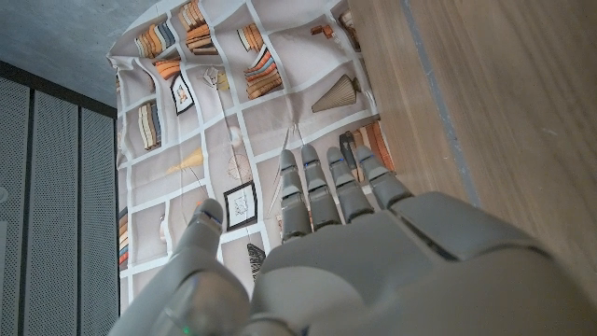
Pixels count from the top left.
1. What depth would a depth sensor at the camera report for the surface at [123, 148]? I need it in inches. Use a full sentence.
The estimated depth of the surface at [123, 148] from the camera is 28.4 inches.
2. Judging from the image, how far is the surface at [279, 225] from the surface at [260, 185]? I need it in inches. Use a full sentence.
Measured point to point, the surface at [279, 225] and the surface at [260, 185] are 4.5 inches apart.
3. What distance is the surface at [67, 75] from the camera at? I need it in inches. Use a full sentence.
The camera is separated from the surface at [67, 75] by 44.4 inches.
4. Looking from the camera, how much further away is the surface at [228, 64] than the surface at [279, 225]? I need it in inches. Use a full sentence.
Along the optical axis, the surface at [228, 64] is offset behind the surface at [279, 225] by 5.1 inches.
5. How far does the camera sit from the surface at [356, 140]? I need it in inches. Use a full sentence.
The surface at [356, 140] sits 20.5 inches from the camera.
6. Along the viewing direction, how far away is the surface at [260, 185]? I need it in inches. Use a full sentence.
The distance from the camera to the surface at [260, 185] is 22.7 inches.
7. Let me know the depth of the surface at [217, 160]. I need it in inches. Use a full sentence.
The z-distance from the camera to the surface at [217, 160] is 23.8 inches.
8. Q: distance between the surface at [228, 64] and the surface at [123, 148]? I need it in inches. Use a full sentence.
The surface at [228, 64] and the surface at [123, 148] are 17.9 inches apart.
